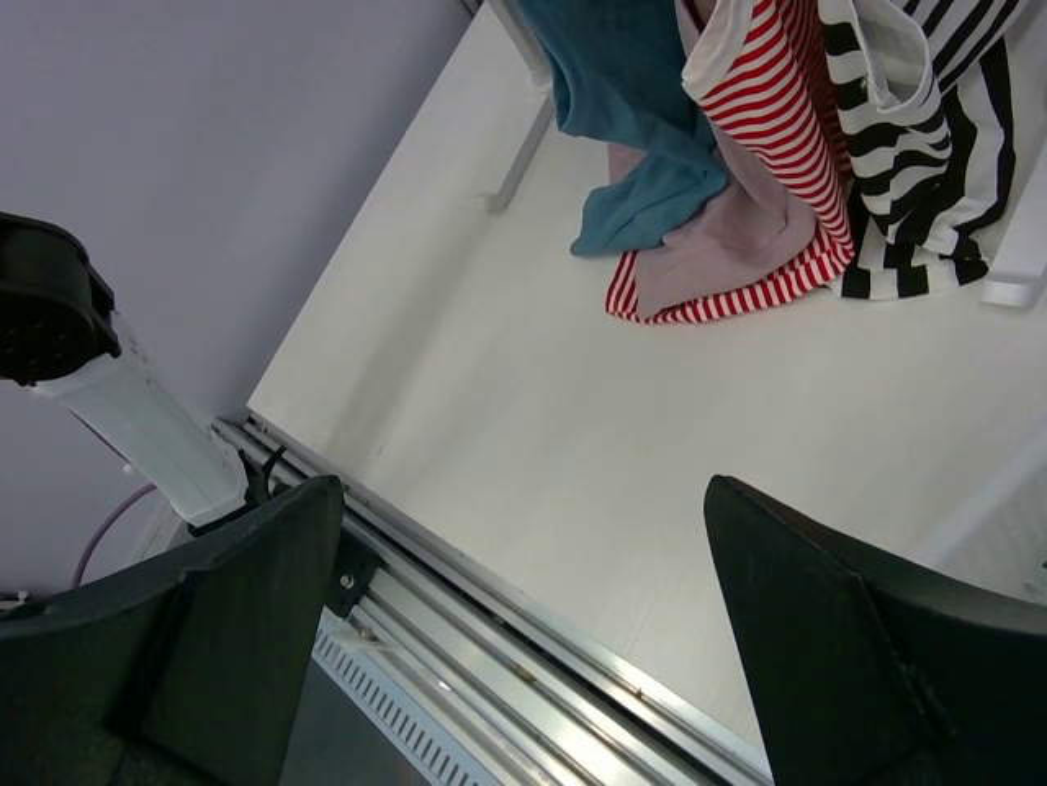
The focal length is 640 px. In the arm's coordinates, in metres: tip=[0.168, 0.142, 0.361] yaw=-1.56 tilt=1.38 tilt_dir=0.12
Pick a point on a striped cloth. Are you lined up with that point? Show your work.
Striped cloth: pixel (754, 74)
Going straight down, the gripper lands at: (805, 640)
Gap right in the image ≈ 0.066 m (as if seen from straight overhead; perspective puts the point's pixel left of the landing spot)
Gap up in the image ≈ 0.263 m
Image right, in the arm's axes = (cos(yaw), sin(yaw)) = (cos(-1.56), sin(-1.56)) = (0.011, -1.000)
Image up, in the arm's axes = (-sin(yaw), cos(yaw)) = (1.000, 0.011)
Move = gap right × image right + gap up × image up = 0.066 × (0.011, -1.000) + 0.263 × (1.000, 0.011) = (0.264, -0.063) m
New position = tip + move = (0.168, 0.142) + (0.264, -0.063) = (0.432, 0.079) m
Distance to move = √(0.264² + (-0.063)²) = 0.271 m
Lined up (within 0.02 m)? 0.271 ≥ 0.02, so no
